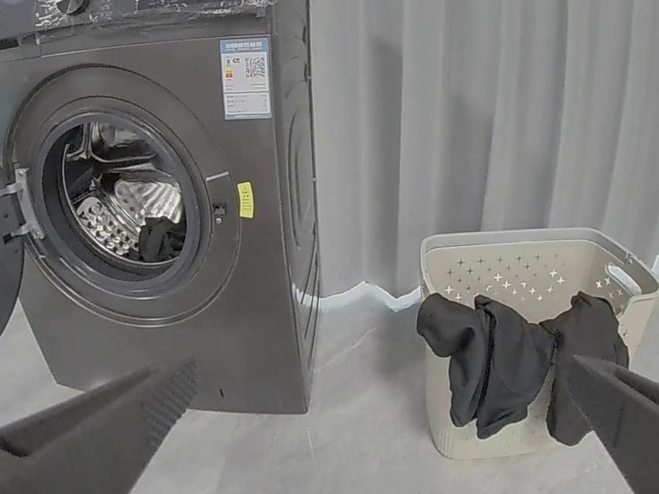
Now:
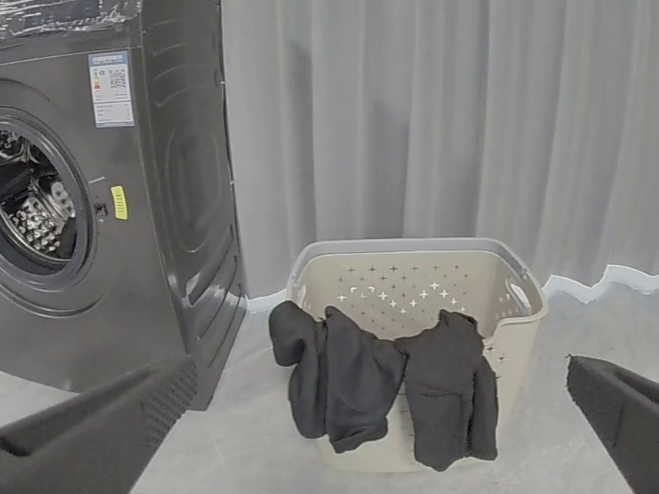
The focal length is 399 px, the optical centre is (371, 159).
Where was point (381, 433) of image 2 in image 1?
[522, 415]
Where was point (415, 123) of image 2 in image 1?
[498, 120]
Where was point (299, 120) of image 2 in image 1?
[381, 116]
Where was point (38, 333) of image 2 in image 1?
[120, 345]
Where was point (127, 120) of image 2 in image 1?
[264, 111]
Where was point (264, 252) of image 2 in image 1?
[339, 250]
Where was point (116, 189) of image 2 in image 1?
[243, 186]
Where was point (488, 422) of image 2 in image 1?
hidden
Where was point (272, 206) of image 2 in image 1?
[348, 203]
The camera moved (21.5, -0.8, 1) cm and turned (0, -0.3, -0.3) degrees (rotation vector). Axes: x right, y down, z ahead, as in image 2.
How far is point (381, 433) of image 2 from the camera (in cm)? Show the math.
Same point in image 1: (522, 415)
Lens distortion: too large to triangulate
Depth by eye ≈ 50.0 cm
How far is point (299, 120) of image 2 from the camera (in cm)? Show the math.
Same point in image 1: (381, 116)
Lens distortion: small
With the camera's turn undone = (381, 116) rotated by (0, 0.3, 0.3) degrees = (383, 116)
Parallax in x = 383 - 299 = 84 px
Pixels from centre = 383 - 371 = 12 px
Depth = (focal length * move right - pixels from centre * move ahead) / parallax = (399 * 21.5 - 12 * 1) / 84 = (8578.5 - 12) / 84 = 8566.5 / 84 = 102.0 cm
